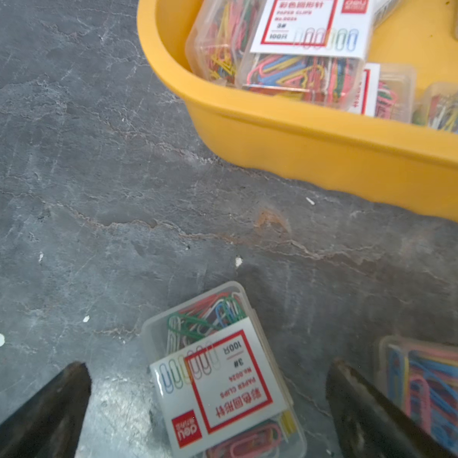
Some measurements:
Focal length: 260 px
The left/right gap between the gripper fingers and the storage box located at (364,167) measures 6cm right.
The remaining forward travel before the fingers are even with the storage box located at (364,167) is 4cm.
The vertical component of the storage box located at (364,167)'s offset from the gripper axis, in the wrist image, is 6cm up.
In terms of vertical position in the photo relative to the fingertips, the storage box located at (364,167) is further up.
